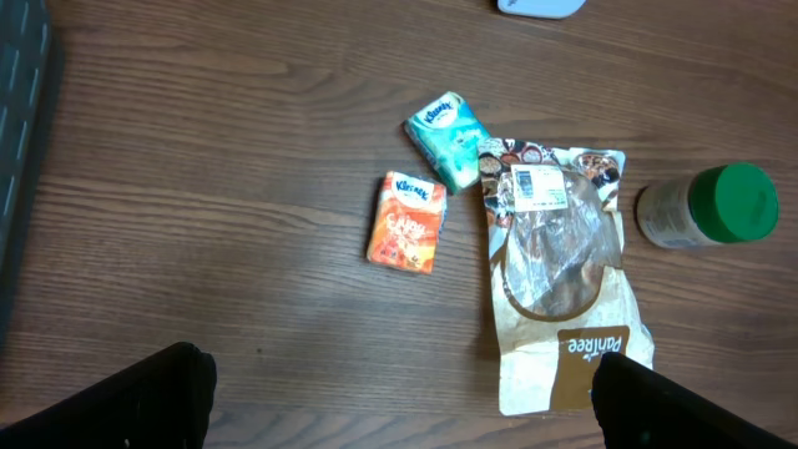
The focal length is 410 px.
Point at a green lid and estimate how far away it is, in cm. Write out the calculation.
Location: (732, 192)
Opposite edges: (728, 165), (739, 241)
Size in the image = √((739 - 728)² + (241 - 165)²) = 77 px
True size ≈ 6.2 cm
Depth = focal length × true size / size in the image = 410 × 6.2 / 77 = 33.0 cm
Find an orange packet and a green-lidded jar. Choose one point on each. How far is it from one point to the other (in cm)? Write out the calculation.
Orange packet: at (412, 207), depth ≈ 31.9 cm
Green-lidded jar: at (713, 207), depth ≈ 32.4 cm
Gap across the image ≈ 24.5 cm
Depth gap = 32.4 - 31.9 = 0.5 cm
Distance = √(gap across the image² + depth gap²) = √(24.5² + 0.5²) = 24.5 cm
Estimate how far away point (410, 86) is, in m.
0.366
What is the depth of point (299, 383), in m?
0.313
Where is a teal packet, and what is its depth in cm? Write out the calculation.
Location: (447, 132)
Opposite edges: (427, 106), (480, 176)
Size in the image = √((480 - 427)² + (176 - 106)²) = 88 px
True size ≈ 7.4 cm
Depth = focal length × true size / size in the image = 410 × 7.4 / 88 = 34.5 cm
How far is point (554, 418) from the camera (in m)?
0.356
